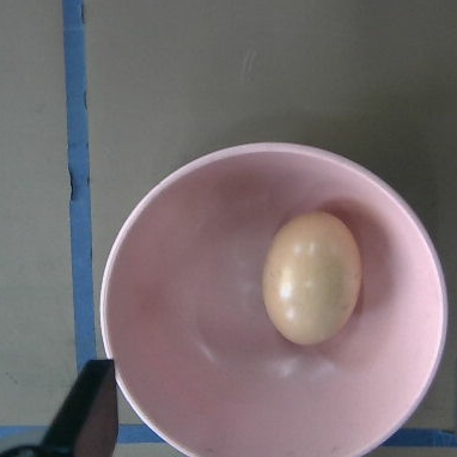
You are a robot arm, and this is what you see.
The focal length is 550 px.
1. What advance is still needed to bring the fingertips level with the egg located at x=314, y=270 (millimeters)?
About 70 millimeters along the axis.
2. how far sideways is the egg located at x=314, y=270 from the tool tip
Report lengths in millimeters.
Probably 19 millimeters right.
